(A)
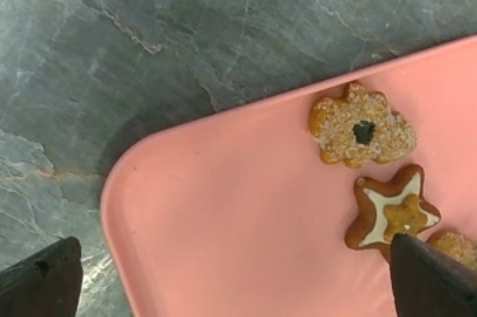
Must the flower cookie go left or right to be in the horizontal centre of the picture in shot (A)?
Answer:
left
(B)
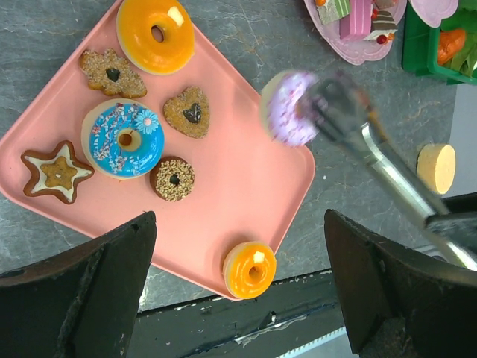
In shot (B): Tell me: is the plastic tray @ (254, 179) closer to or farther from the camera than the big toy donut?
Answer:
farther
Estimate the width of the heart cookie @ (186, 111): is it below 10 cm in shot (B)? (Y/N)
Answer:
Y
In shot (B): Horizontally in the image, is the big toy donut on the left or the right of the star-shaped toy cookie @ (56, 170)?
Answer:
right
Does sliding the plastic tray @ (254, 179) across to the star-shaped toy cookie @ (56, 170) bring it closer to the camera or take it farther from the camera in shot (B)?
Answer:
closer
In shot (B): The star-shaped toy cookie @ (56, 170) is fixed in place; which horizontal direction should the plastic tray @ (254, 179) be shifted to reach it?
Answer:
left
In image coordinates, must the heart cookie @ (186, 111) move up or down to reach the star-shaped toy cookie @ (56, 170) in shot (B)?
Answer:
down
